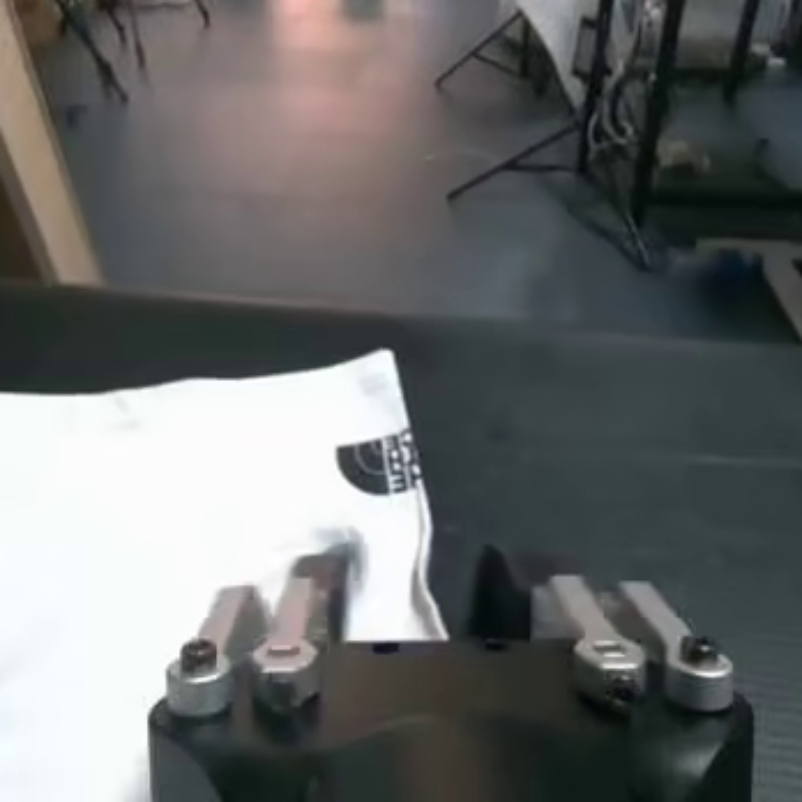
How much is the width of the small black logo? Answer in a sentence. Measured across, the small black logo comes to 26 mm.
